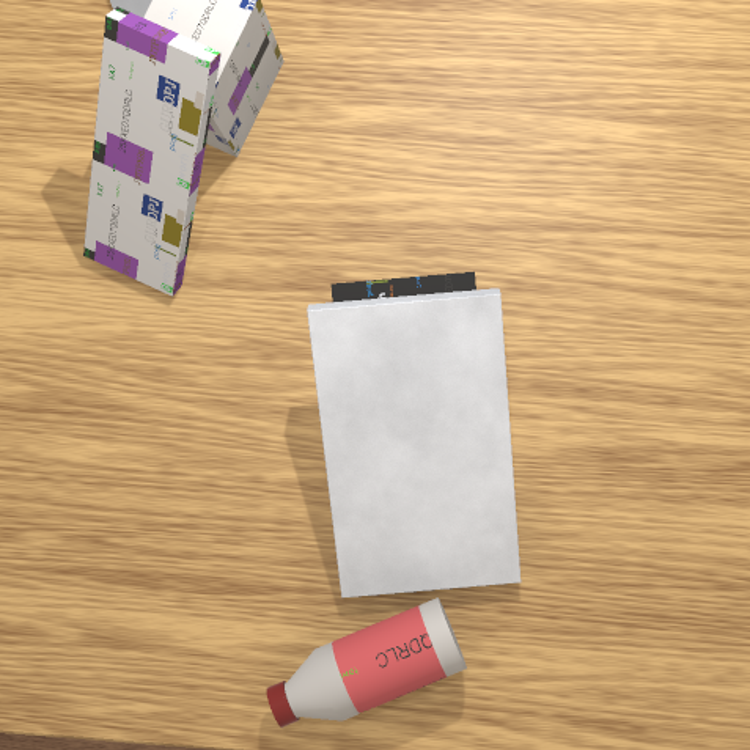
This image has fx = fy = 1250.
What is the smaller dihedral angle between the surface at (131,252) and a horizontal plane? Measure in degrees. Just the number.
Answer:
49
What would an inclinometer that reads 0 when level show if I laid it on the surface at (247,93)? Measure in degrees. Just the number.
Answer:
90
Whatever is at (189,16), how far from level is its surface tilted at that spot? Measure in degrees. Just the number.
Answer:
0
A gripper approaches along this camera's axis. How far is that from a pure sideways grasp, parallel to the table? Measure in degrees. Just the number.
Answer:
83
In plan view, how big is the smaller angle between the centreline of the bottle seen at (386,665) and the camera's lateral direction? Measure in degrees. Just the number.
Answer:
22
